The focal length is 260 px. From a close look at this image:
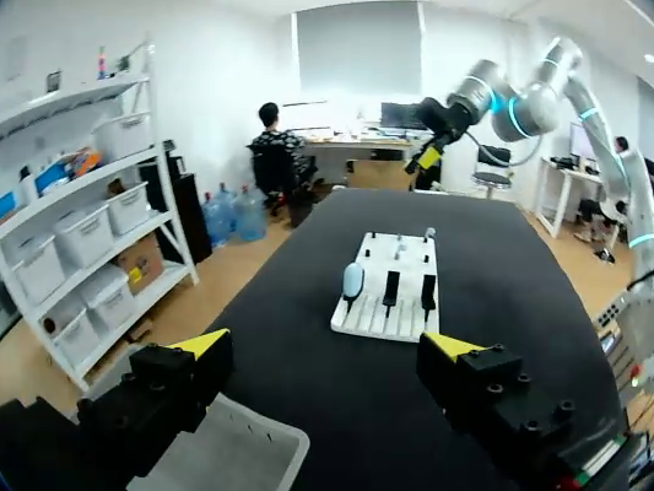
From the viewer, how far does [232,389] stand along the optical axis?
0.27 m

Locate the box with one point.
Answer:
(221,473)

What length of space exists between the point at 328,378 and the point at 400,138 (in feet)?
8.62

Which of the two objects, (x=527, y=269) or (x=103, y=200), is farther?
(x=103, y=200)

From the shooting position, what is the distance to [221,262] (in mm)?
1969

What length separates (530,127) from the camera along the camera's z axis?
1.215 feet

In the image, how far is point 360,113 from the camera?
2746 millimetres

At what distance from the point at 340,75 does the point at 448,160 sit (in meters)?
1.61

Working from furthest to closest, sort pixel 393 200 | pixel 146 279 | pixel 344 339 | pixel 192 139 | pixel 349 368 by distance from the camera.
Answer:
pixel 192 139, pixel 146 279, pixel 393 200, pixel 344 339, pixel 349 368

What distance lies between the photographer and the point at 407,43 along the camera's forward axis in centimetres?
213.9

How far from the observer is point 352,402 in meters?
0.26

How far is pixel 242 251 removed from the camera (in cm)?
210.4

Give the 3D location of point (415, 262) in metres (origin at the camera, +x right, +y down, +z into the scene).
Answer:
(0.174, 0.033, 0.488)

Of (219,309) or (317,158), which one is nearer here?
(219,309)

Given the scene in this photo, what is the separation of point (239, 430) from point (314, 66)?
3391 mm

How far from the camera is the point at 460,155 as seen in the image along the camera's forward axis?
8.381 ft

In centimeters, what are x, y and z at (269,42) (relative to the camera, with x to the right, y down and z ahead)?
(-72.7, -257.5, 247.7)

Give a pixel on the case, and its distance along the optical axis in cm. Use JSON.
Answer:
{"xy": [352, 281], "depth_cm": 38.4}

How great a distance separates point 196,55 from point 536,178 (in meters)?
3.73
